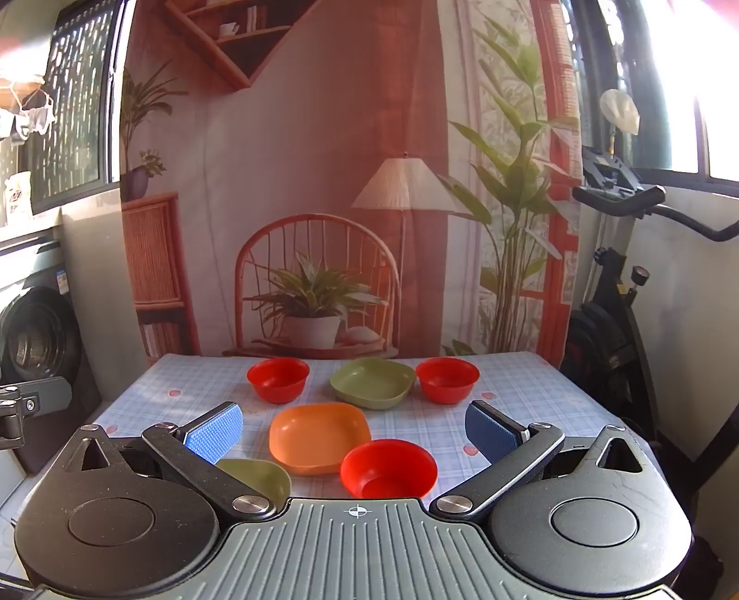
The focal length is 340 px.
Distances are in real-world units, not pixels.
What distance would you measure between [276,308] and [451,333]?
0.46 meters

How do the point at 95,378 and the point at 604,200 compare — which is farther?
the point at 95,378

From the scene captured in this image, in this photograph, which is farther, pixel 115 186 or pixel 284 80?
pixel 115 186

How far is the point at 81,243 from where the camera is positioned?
115.4 cm

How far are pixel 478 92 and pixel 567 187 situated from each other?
1.139ft

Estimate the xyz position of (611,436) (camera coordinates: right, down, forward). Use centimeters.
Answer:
(6.9, 3.1, 7.0)

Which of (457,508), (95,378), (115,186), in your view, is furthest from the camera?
(95,378)

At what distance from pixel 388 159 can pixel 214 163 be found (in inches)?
16.64

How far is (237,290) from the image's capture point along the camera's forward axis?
2.799ft

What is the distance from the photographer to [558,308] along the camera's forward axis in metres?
0.87

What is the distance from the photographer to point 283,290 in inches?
33.52

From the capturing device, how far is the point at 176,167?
0.73m

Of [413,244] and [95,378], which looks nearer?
[413,244]

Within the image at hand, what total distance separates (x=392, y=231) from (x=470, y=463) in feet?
1.81

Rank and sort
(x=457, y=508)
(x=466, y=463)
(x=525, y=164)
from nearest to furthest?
(x=457, y=508)
(x=466, y=463)
(x=525, y=164)

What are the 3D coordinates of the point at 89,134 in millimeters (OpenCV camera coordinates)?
(-1319, -933, 1152)

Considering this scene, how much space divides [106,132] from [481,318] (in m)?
1.72

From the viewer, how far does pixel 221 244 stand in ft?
2.65

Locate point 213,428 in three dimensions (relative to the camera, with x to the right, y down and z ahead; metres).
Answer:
(-0.046, 0.035, 0.102)

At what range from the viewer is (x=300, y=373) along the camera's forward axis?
2.176 ft

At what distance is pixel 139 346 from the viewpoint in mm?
1324

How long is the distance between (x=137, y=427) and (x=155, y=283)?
0.46m

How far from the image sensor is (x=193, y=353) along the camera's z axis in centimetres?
90.9
